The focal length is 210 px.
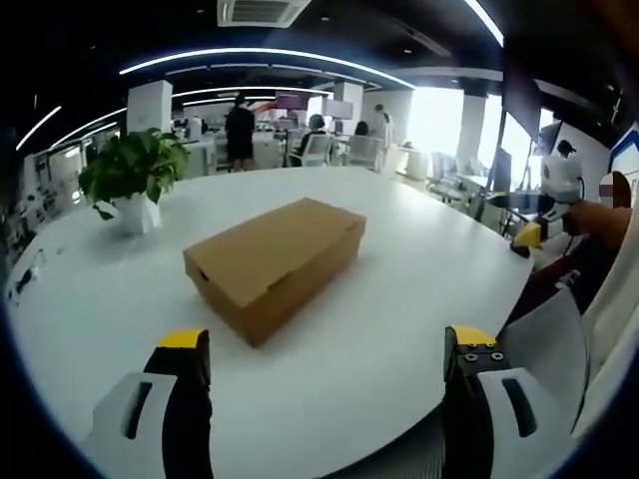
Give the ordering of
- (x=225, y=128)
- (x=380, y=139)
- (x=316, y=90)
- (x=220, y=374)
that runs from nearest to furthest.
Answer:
(x=220, y=374) < (x=225, y=128) < (x=380, y=139) < (x=316, y=90)

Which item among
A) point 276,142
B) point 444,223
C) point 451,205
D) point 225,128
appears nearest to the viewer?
point 444,223

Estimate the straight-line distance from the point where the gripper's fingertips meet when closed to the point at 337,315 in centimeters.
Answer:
19.7

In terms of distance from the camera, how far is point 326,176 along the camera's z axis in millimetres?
1038

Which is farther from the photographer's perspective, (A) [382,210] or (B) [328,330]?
(A) [382,210]

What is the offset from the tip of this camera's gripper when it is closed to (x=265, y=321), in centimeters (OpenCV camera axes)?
(-7.5, 5.4, 11.6)

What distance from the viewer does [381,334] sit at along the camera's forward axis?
28.0 cm

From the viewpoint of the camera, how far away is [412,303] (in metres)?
0.34

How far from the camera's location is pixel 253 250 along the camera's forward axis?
279 millimetres

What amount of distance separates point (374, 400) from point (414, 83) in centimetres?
638.2

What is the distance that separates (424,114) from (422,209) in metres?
5.28

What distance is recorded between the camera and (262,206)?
0.64m

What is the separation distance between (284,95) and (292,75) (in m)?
3.27

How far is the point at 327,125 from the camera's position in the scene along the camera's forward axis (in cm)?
364.5

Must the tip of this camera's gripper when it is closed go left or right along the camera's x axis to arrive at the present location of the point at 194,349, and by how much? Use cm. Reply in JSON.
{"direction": "left", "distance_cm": 5.9}

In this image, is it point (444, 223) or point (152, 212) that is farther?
point (444, 223)

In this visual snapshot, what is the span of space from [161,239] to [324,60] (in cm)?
526.2

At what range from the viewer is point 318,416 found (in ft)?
0.56

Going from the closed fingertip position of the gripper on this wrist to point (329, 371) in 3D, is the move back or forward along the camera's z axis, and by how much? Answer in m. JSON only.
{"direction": "forward", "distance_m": 0.100}

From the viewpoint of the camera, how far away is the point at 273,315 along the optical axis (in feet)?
0.83

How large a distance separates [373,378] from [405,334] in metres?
0.09

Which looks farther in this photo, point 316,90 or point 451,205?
point 316,90

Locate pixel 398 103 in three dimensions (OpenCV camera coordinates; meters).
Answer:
(2.039, -3.834, 4.872)

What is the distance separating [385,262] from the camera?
43.9 centimetres

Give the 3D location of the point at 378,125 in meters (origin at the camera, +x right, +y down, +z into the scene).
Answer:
(0.894, -1.951, 3.208)

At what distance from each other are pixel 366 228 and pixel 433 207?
42.6cm

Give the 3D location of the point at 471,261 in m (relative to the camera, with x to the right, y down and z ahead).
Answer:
(0.383, 0.064, 0.462)
